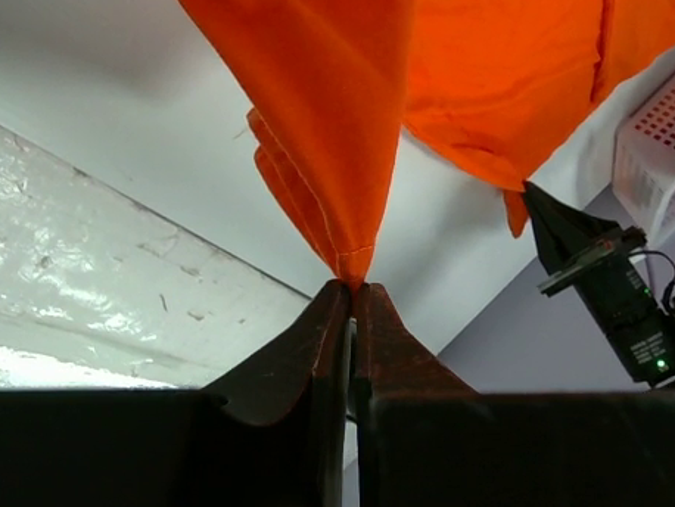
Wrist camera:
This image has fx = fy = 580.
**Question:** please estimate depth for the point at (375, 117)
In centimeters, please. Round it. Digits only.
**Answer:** 15

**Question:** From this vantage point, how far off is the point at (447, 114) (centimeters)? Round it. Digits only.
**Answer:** 43

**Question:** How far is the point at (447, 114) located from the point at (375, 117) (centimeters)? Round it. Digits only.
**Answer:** 31

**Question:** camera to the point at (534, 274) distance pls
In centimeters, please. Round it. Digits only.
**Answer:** 90

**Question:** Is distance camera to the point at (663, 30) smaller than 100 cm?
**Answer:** Yep.

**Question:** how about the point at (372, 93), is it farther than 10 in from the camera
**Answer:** Nope.

